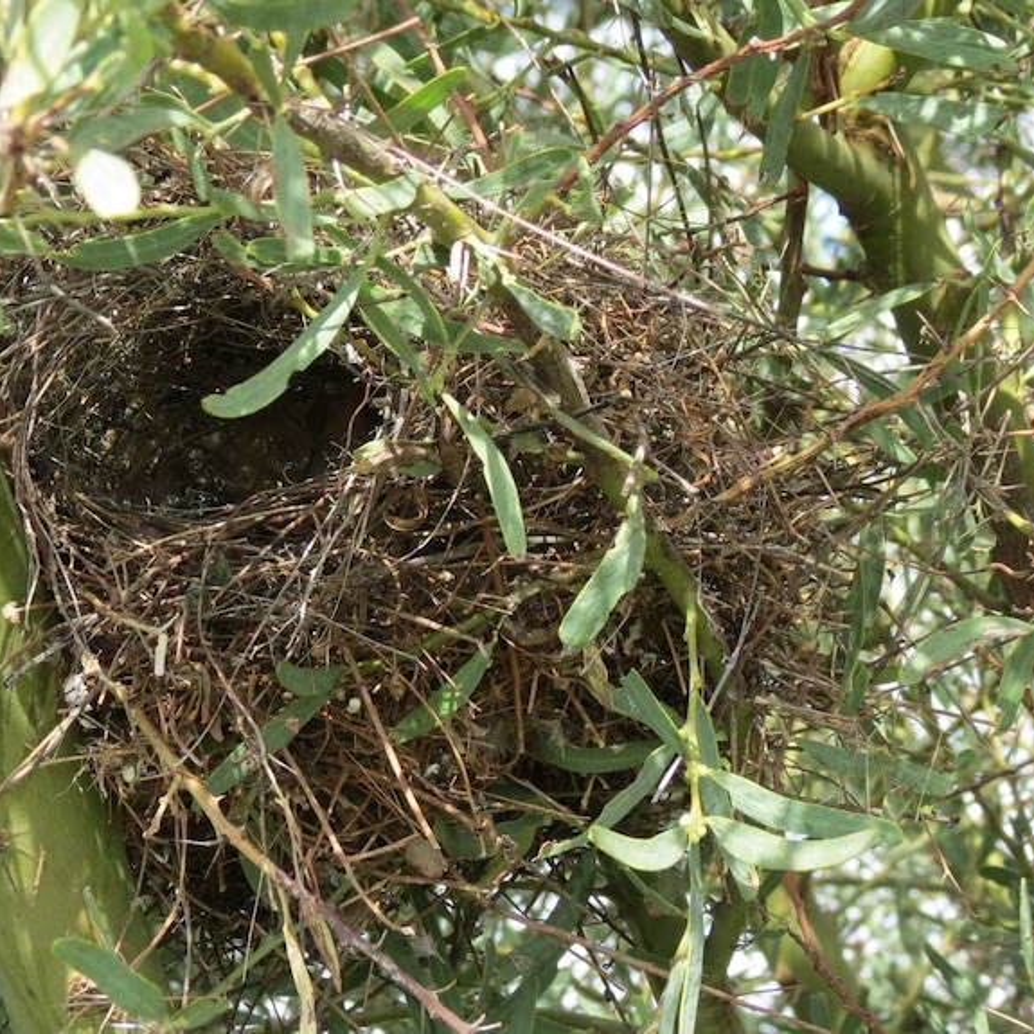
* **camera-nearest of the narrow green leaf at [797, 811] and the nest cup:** the narrow green leaf
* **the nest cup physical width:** 0.224 m
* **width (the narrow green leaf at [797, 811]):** 0.008 m
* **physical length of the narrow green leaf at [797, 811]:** 0.049 m
